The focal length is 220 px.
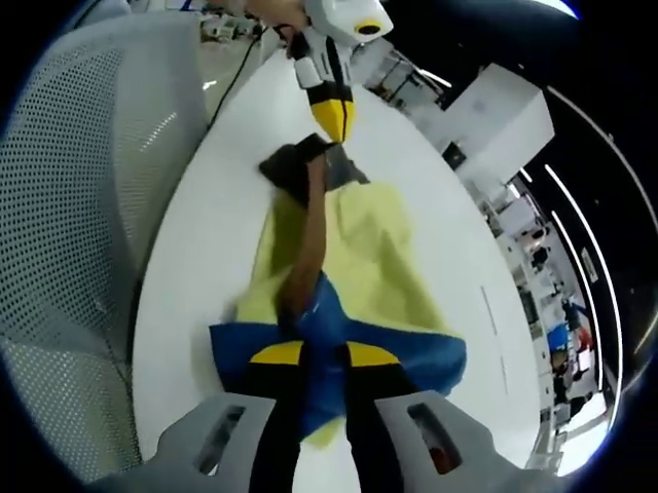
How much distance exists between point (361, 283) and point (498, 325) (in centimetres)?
44.2

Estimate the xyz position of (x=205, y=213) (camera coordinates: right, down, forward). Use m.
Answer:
(-0.102, -0.029, 0.165)

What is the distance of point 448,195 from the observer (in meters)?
0.66

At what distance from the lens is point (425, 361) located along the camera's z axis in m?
0.12

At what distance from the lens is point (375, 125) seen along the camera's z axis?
0.65m

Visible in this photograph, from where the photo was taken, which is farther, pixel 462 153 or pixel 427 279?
pixel 462 153

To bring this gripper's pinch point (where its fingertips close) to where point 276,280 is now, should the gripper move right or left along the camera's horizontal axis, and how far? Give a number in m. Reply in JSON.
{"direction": "left", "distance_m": 0.046}

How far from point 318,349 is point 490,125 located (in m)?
3.18

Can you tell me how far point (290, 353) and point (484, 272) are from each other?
0.59 metres

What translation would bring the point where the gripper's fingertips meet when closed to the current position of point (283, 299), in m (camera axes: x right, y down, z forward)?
(-0.038, -0.021, 0.011)

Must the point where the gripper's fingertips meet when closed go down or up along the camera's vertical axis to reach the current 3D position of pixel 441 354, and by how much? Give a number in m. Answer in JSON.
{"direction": "down", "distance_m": 0.023}

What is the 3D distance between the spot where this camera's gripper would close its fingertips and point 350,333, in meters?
0.008

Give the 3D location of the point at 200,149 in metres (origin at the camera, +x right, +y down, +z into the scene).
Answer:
(-0.139, -0.109, 0.199)

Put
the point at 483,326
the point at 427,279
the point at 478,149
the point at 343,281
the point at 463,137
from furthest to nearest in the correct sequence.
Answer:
the point at 463,137
the point at 478,149
the point at 483,326
the point at 427,279
the point at 343,281

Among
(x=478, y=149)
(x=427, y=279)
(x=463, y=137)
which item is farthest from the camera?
(x=463, y=137)

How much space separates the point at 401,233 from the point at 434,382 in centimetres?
18.8

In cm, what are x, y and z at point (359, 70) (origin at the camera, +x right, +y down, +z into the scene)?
(113.1, -577.4, 533.5)

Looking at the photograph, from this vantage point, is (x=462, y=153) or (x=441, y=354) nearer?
(x=441, y=354)

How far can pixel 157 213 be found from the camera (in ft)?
0.53

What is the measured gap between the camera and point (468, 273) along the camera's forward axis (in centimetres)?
39.3

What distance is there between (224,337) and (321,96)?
0.21 m

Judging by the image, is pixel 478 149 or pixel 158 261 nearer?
pixel 158 261

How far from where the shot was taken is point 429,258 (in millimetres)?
321

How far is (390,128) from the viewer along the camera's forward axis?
0.76 metres

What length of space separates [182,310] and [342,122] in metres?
0.22

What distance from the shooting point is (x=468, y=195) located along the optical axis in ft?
3.18

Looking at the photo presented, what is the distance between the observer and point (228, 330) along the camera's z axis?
0.344 ft
